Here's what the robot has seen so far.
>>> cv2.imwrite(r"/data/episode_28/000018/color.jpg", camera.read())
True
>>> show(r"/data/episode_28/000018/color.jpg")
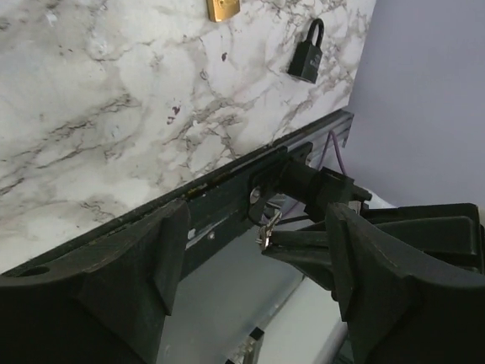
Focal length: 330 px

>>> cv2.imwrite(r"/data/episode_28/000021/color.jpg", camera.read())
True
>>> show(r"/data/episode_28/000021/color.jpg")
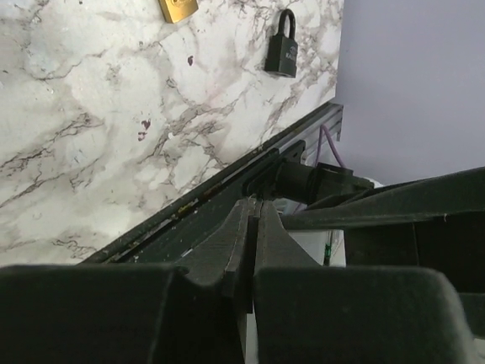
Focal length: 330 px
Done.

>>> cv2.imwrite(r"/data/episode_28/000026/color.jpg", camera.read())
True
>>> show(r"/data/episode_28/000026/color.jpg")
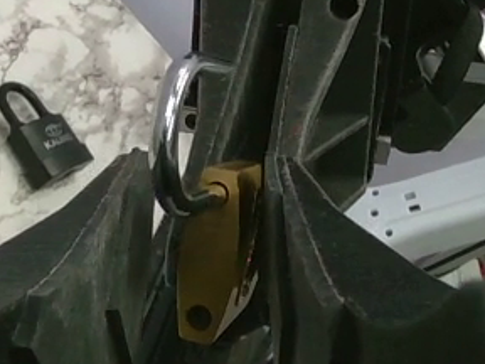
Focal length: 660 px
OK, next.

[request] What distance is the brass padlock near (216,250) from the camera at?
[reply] About 0.139 m
